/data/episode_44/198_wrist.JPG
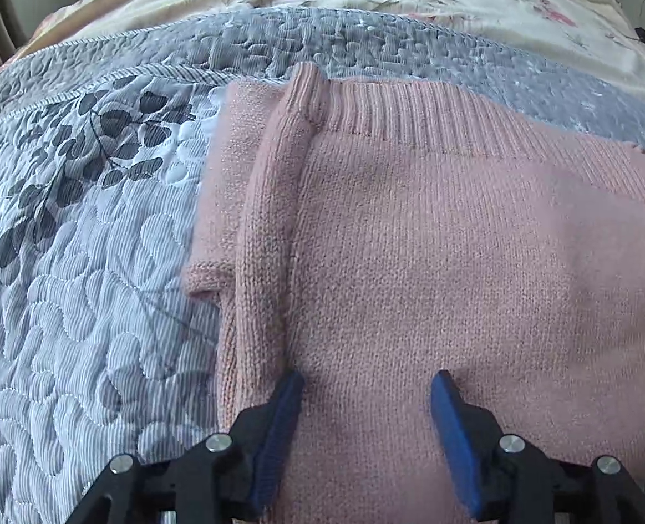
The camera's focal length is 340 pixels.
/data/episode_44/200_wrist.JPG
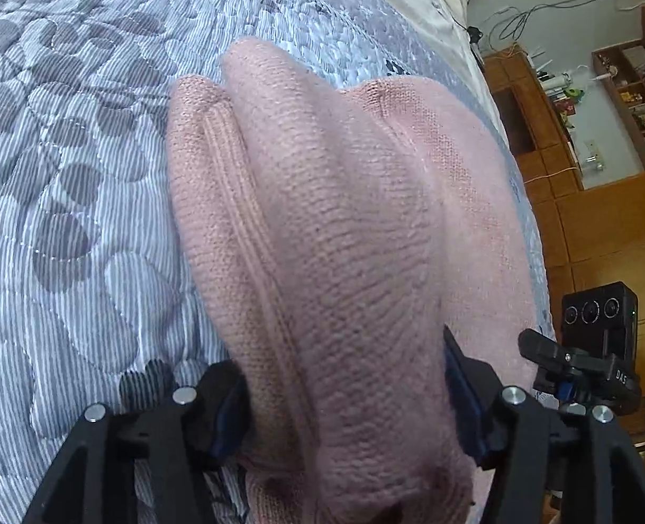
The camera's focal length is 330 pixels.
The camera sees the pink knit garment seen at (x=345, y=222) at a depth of 81 mm.
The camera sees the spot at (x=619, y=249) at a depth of 1136 mm.
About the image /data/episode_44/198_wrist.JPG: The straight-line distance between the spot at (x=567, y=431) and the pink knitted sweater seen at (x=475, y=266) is 81 mm.
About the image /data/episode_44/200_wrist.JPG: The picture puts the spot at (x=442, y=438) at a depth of 87 mm.
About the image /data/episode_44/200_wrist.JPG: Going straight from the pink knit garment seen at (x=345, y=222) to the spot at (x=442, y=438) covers 74 mm.
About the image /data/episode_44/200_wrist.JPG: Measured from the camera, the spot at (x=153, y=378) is 93 mm away.
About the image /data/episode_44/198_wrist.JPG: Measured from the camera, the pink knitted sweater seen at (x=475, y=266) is 132 mm away.
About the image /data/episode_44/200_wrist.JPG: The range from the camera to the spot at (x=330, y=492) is 79 mm.
